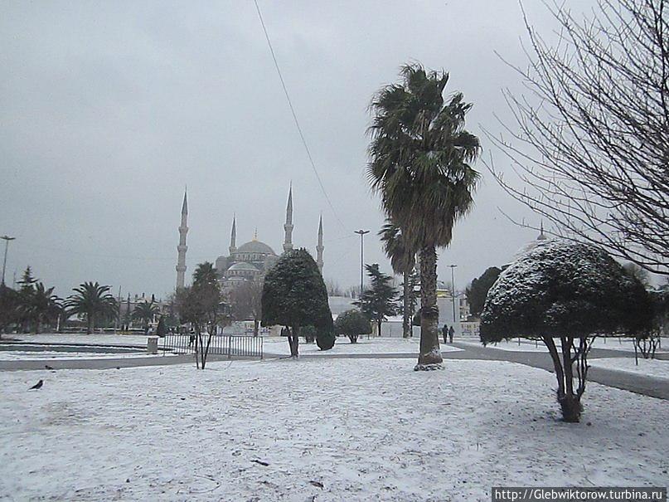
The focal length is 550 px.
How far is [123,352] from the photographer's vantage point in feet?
89.8

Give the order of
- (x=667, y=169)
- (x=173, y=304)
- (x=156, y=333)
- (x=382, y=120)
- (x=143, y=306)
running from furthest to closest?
1. (x=143, y=306)
2. (x=173, y=304)
3. (x=156, y=333)
4. (x=382, y=120)
5. (x=667, y=169)

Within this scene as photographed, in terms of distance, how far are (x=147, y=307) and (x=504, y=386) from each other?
6647 centimetres

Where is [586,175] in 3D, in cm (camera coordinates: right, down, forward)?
(273, -82, 599)

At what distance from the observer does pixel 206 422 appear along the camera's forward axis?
760cm

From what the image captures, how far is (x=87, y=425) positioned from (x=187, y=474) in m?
2.75

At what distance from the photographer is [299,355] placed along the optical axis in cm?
2261

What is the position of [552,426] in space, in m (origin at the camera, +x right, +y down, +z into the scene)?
(2.92, 2.35, 7.40)

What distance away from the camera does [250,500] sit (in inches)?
187

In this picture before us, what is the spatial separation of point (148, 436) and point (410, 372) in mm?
7833

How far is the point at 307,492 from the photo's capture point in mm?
4980

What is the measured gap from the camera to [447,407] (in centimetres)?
870

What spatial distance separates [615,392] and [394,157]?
24.9 ft

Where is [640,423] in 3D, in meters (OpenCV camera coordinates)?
(4.26, 2.40, 7.70)

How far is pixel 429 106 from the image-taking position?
15297mm

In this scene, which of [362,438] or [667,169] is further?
[362,438]

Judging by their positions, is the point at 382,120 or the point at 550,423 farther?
the point at 382,120

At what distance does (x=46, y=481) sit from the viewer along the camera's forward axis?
5.12 m

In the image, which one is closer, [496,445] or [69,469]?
[69,469]

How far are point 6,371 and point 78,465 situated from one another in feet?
34.5

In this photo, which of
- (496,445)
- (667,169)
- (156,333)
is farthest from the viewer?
(156,333)

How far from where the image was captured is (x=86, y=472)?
538cm

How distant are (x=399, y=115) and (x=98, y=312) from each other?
4654cm
